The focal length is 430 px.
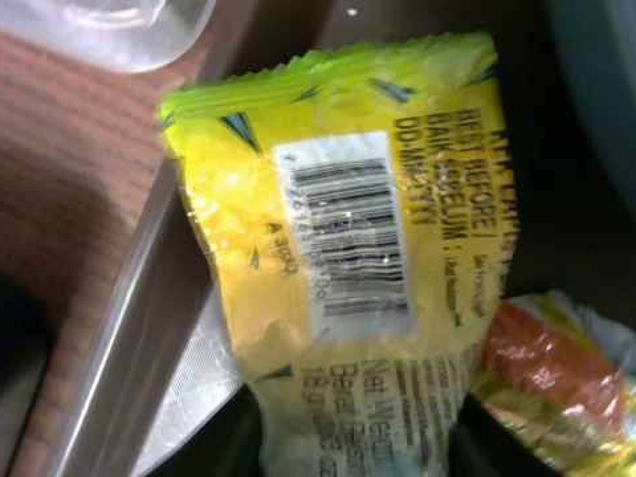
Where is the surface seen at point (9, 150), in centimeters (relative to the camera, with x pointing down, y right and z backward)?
(-2.0, -6.9, -10.1)

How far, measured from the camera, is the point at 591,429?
0.272ft

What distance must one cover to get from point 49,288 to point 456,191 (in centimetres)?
9.6

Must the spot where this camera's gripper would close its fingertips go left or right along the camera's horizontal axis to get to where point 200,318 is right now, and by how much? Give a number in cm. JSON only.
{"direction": "left", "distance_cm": 3.3}

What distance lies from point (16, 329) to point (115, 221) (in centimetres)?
3.1

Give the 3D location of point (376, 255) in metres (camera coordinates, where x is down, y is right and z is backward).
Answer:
(0.002, 0.009, -0.063)

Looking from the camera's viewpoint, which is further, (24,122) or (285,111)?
(24,122)

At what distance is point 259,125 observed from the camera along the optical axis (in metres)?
0.064

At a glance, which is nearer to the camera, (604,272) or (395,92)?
(395,92)

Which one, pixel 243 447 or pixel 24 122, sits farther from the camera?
pixel 24 122

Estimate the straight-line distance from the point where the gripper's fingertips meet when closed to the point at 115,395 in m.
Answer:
0.055

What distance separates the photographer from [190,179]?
0.066 m

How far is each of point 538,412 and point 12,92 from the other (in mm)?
133

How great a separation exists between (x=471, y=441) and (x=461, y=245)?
1.16 inches

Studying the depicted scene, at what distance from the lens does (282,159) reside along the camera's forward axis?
6.3 centimetres

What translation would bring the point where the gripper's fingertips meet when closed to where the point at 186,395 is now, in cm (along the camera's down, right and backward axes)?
(0.4, -3.7, -1.1)

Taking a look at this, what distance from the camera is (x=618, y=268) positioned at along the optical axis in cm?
9.5

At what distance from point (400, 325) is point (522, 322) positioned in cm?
3.8

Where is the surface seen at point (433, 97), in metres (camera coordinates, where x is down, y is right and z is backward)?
(-0.020, 0.017, -0.060)

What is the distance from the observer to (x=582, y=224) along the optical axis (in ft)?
0.308

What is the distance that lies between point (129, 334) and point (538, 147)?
0.103 m

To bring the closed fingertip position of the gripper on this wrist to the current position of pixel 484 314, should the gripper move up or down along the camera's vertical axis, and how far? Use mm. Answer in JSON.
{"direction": "up", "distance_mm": 22}

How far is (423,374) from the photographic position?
65mm

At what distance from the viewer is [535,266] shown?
0.316 ft

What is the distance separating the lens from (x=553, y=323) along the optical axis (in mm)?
88
